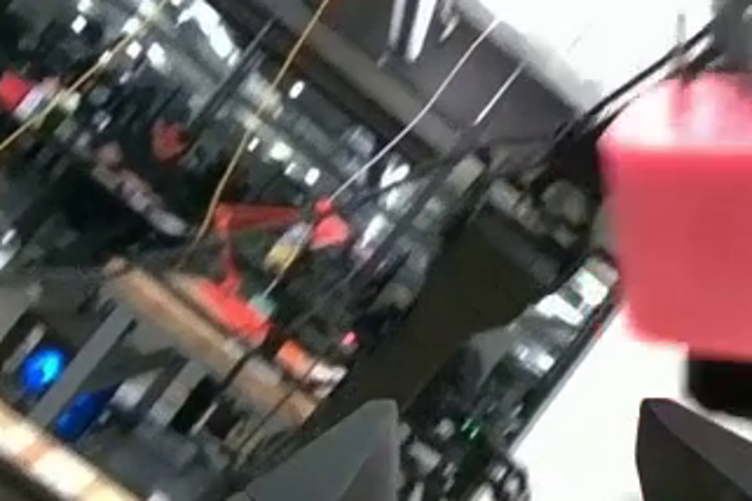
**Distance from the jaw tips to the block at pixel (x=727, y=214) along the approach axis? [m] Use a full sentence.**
Looking down the gripper's axis, the fingertips are behind the block at pixel (x=727, y=214) by 0.028 m.

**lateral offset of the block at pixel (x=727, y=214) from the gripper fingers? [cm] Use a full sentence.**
The lateral move that lines the hand up with the block at pixel (x=727, y=214) is 3.5 cm right.

